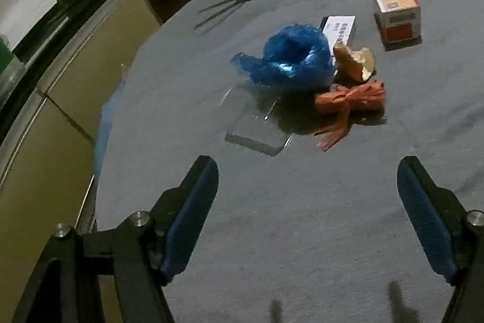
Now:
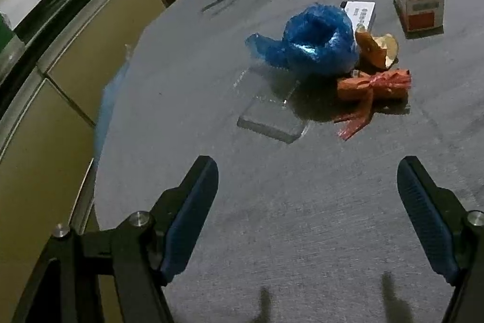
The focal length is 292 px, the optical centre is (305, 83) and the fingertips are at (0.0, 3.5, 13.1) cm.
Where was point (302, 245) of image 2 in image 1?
[283, 252]
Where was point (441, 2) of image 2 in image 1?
[418, 13]
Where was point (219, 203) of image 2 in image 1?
[213, 208]
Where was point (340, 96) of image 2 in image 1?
[319, 109]
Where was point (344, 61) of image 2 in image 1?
[321, 77]
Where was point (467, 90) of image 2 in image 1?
[443, 98]
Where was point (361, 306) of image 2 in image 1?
[339, 307]
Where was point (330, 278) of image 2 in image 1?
[310, 282]
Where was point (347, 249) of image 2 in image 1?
[326, 254]
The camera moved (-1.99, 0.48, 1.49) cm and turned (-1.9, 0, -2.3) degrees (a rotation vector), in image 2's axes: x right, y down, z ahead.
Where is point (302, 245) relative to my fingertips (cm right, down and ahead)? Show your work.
In image 1: (283, 252)
Lens distortion: too large to triangulate
Depth ≈ 19.7 cm
Right of the camera ≈ -0.2 cm
Down from the camera ≈ 12.3 cm
From the fingertips = (right, down, depth) − fingertips = (-0.2, 12.3, 19.7) − (0.0, 3.5, 13.1) = (-0.2, 8.8, 6.6) cm
Between the fingers? no
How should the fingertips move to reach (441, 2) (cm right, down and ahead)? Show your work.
In image 1: (418, 13)
Lens distortion: too large to triangulate
Depth ≈ 29.1 cm
Right of the camera ≈ 15.2 cm
Down from the camera ≈ -9.0 cm
From the fingertips = (right, down, depth) − fingertips = (15.2, -9.0, 29.1) − (0.0, 3.5, 13.1) = (15.2, -12.5, 16.0) cm
Between the fingers? no
